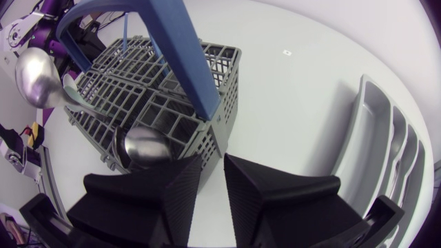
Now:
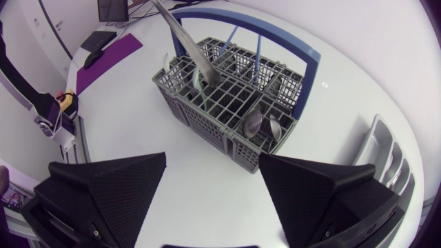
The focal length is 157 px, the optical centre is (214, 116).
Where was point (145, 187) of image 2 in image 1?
on the gripper
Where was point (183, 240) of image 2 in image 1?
out of view
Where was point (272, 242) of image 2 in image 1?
out of view
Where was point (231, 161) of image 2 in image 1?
hidden
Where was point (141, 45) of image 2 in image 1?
hidden
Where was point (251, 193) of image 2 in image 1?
[201, 210]
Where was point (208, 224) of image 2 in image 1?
out of view
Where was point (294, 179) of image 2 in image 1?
on the gripper
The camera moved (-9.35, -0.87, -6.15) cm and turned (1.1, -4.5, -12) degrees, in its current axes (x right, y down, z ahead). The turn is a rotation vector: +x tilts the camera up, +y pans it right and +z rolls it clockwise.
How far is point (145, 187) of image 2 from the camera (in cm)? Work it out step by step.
Match in image 1: it moves with the camera, so can't triangulate
Depth ≈ 7.0 cm
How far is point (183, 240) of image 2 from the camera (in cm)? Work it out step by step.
Match in image 1: out of view, so can't triangulate
Depth ≈ 20.5 cm
